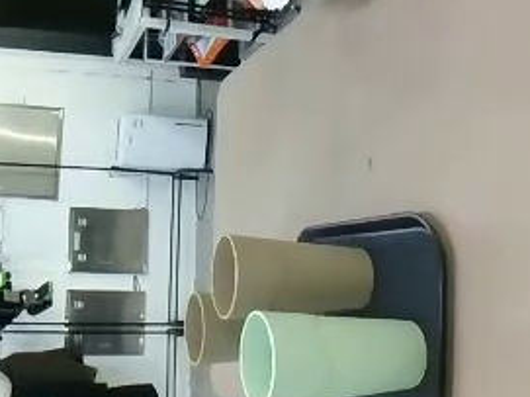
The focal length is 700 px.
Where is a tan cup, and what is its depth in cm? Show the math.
Position in the image: (261, 272)
Endpoints: (214, 276), (372, 276)
Size in pixels = 372 - 214 = 158 px
Physical size ≈ 16.8 cm
Depth = focal length × physical size / size in pixels = 700 × 16.8 / 158 = 74.4 cm
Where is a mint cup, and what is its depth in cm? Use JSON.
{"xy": [300, 358], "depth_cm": 57.9}
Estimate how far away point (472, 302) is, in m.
0.572
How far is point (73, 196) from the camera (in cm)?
454.9
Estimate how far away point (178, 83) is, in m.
4.752
